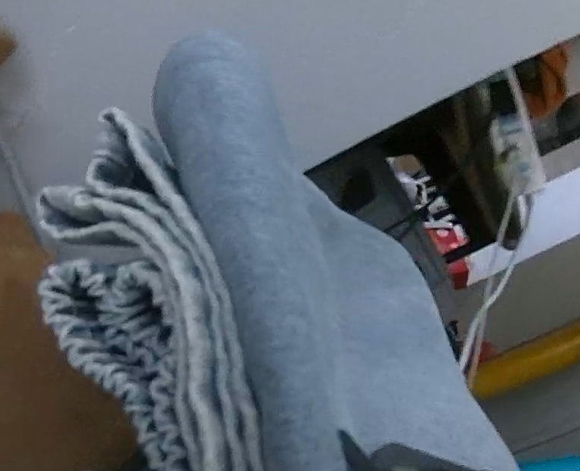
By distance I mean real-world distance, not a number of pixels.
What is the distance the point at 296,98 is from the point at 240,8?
71 millimetres

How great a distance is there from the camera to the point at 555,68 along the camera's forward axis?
812 mm

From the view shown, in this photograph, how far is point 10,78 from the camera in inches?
9.55

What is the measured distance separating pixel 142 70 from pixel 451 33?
16.9 centimetres

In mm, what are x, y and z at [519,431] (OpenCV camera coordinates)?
(1183, 951, 2567)

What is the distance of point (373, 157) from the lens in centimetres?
60.5

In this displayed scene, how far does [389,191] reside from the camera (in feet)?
2.031

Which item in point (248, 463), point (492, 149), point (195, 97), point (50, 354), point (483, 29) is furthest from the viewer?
point (492, 149)

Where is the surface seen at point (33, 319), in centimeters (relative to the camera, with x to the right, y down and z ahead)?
(-11.5, 3.6, 23.3)

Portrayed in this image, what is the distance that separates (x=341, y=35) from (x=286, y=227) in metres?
0.194

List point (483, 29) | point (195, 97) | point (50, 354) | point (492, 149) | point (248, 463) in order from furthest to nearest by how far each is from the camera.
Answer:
1. point (492, 149)
2. point (483, 29)
3. point (50, 354)
4. point (195, 97)
5. point (248, 463)

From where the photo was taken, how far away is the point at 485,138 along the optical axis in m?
0.537

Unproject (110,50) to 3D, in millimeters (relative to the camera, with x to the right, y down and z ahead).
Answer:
(-84, -91, 251)

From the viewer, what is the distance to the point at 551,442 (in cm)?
249.6

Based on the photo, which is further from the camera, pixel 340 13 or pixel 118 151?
pixel 340 13

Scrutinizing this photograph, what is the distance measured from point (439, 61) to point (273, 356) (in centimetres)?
25.2

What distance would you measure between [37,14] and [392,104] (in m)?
0.203

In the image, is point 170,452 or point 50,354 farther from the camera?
point 50,354

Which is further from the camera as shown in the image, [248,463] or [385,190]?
[385,190]

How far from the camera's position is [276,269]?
0.121m

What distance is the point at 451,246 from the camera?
751mm

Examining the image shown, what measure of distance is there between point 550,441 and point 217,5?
9.376 feet

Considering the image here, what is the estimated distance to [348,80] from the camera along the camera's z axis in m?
0.311
